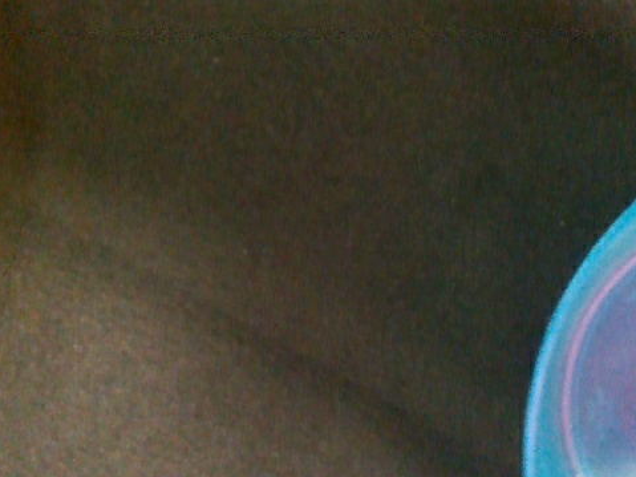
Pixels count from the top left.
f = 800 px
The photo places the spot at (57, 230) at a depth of 7 in.
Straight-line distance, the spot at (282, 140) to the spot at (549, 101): 2 in.
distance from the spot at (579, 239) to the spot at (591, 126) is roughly 1 in
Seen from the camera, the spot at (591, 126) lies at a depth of 7 in.
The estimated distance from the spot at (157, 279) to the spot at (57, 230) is 1 in.
